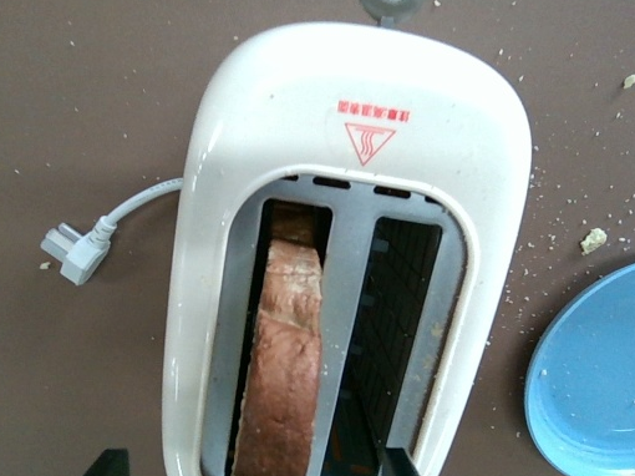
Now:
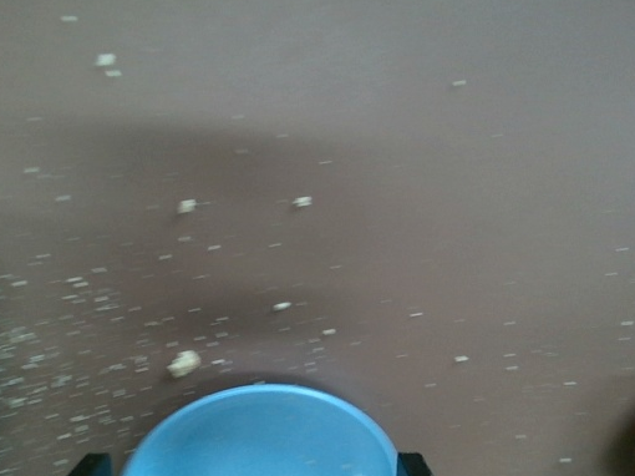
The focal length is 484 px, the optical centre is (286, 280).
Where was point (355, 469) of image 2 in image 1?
out of view
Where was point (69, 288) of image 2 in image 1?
hidden
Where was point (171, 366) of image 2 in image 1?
[579, 244]
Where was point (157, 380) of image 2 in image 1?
[563, 258]
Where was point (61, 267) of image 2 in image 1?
hidden
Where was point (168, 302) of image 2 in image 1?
[589, 179]
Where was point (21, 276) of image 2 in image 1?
hidden
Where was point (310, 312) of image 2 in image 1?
out of view
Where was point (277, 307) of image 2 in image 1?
out of view
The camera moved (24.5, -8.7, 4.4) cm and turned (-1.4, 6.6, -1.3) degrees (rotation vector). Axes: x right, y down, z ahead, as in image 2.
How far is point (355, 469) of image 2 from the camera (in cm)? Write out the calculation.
Same point in image 1: out of view, so can't triangulate
Estimated depth ≈ 35.5 cm
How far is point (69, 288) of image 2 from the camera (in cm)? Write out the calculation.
Same point in image 1: hidden, so can't triangulate
Estimated depth ≈ 29.4 cm
